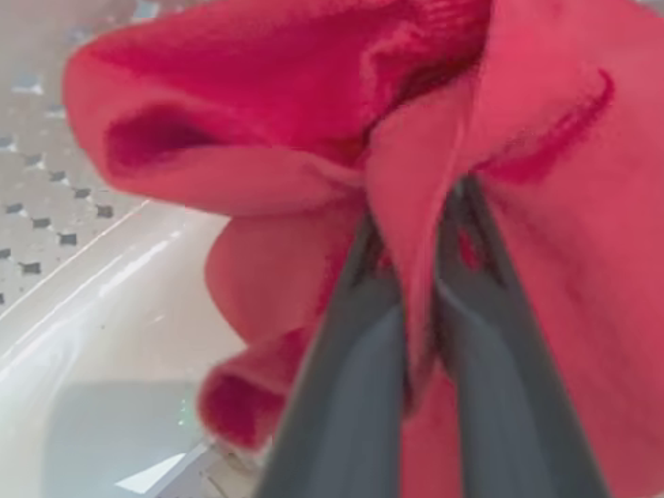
3D distance between the spot at 53,314 and the spot at 7,82	0.116 metres
foreground pick, the spot at 457,6 vs the spot at 19,257	The spot at 457,6
the spot at 7,82 z distance from camera	0.139 metres
depth to the spot at 165,68	0.125 metres
depth of the spot at 242,95	0.125 metres
range the spot at 166,429 to the spot at 19,257	0.074 metres
3D dist the spot at 165,68 to the spot at 242,95	0.015 metres
